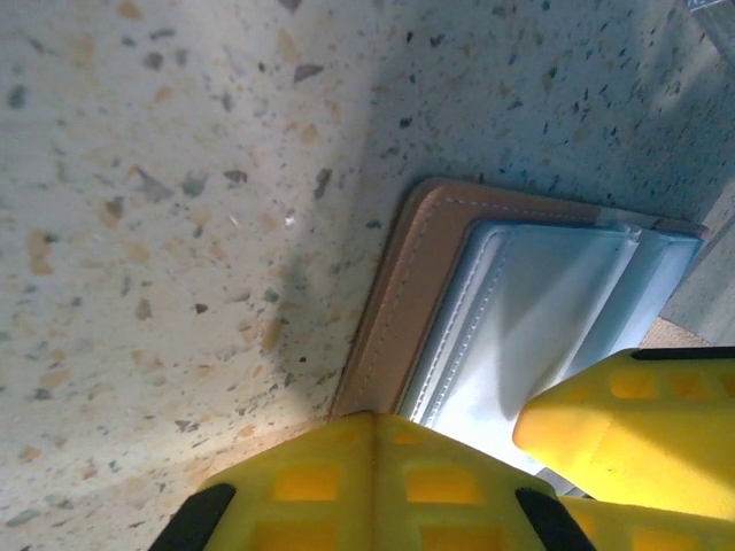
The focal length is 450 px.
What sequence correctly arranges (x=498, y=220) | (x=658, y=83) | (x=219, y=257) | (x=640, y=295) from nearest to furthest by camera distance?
(x=219, y=257) → (x=498, y=220) → (x=658, y=83) → (x=640, y=295)

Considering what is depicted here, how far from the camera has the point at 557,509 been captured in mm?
57

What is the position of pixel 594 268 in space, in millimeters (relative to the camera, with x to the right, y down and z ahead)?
(57, -2, 112)

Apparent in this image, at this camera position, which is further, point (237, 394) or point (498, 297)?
point (498, 297)

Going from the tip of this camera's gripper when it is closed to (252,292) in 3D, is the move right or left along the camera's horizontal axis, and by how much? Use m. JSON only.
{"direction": "left", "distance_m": 0.017}

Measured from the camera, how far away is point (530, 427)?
0.120 meters

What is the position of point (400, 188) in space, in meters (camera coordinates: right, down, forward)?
(0.005, -0.013, 0.070)

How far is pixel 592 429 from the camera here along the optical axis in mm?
112

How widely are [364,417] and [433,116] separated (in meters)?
0.056

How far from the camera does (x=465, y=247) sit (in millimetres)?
81

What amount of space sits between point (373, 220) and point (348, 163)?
0.011 metres

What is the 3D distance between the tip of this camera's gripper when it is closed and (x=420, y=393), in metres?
0.014

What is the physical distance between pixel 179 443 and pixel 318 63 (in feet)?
0.190

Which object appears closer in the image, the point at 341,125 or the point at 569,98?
the point at 341,125

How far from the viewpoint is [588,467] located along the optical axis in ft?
0.384

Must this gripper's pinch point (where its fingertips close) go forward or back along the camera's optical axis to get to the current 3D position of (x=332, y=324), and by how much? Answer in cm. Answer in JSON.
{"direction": "back", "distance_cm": 1.7}

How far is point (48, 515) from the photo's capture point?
6.0 centimetres

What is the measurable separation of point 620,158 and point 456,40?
0.068 meters

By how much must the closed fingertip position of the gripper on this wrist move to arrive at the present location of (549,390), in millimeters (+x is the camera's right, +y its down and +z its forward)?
(48, -3, 28)

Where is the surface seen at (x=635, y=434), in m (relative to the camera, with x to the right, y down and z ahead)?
(0.065, 0.039, 0.108)

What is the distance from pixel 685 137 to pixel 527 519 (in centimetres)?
12.2

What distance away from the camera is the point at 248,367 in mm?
69

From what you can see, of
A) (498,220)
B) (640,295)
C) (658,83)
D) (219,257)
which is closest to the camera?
(219,257)

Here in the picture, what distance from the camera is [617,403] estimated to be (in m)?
0.110

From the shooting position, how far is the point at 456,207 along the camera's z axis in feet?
0.247

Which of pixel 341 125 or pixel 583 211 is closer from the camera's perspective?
pixel 341 125

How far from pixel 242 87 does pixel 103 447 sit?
0.166 ft
